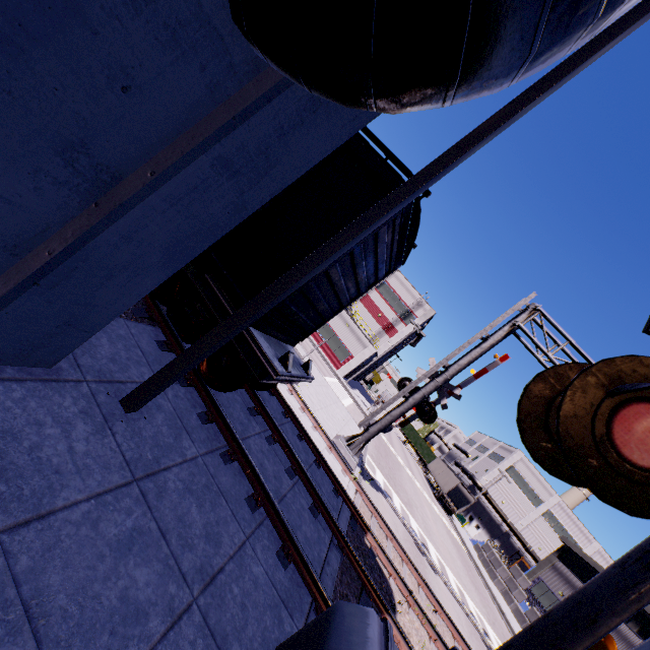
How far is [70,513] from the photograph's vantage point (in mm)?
2598

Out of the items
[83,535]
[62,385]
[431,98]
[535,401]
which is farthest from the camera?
[62,385]

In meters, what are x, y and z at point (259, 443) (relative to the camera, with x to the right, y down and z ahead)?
(-1.31, 2.36, 6.50)

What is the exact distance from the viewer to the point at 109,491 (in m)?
3.01

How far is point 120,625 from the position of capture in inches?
94.0

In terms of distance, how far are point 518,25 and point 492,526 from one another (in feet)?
218

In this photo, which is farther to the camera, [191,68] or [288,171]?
[288,171]

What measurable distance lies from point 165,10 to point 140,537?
3.97 metres

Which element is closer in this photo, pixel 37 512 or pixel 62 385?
pixel 37 512

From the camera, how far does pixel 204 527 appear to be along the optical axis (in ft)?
12.3

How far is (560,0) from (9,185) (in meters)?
3.18

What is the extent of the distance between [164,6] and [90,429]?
3.51 metres

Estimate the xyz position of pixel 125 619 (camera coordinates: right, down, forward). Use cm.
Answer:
(-150, 221, 244)

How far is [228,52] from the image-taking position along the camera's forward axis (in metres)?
2.19

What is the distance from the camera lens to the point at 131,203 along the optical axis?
95.9 inches

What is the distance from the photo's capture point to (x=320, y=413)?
44.0 ft

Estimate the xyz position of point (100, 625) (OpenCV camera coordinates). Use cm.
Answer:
(-158, 211, 228)

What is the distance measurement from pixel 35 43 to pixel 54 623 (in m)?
3.36

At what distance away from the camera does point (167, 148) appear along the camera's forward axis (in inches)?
96.3

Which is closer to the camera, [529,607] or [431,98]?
[431,98]

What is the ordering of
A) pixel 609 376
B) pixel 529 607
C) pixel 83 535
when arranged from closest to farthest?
pixel 609 376
pixel 83 535
pixel 529 607

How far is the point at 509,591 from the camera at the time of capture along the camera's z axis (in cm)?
2953

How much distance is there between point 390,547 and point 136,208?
10.9 meters
